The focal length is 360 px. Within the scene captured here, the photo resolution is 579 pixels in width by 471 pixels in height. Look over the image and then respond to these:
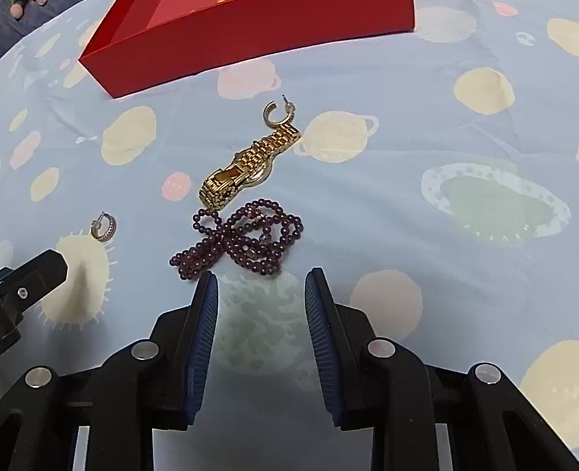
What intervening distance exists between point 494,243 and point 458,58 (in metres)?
0.12

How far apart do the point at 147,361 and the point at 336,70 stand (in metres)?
0.19

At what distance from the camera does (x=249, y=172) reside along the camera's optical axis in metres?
0.18

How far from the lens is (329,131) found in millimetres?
180

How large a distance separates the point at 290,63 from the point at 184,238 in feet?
0.42

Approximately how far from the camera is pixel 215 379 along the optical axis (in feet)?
0.47

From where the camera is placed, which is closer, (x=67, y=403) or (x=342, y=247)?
(x=67, y=403)

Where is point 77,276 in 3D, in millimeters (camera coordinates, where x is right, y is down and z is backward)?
(-126, 28, -188)

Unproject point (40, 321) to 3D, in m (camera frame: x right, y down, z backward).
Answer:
(-0.154, 0.059, -0.183)

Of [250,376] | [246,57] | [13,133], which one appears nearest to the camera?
[250,376]

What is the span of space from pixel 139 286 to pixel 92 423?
0.416 feet

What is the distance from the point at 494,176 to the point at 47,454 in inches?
7.22

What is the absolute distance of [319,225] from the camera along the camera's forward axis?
0.16 meters

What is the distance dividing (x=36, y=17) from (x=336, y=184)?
1204 mm

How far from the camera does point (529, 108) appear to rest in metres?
0.15

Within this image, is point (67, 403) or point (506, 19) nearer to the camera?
point (67, 403)

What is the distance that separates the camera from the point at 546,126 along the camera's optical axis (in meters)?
0.14

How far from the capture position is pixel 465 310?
5.05 inches

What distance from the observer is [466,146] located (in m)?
0.15

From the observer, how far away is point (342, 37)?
0.20 metres

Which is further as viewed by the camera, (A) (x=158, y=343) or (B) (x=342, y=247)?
(B) (x=342, y=247)

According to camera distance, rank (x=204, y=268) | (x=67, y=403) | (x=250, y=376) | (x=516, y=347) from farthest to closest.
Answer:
(x=204, y=268) → (x=250, y=376) → (x=516, y=347) → (x=67, y=403)

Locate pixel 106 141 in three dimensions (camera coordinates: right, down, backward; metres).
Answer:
(-0.134, -0.067, -0.233)
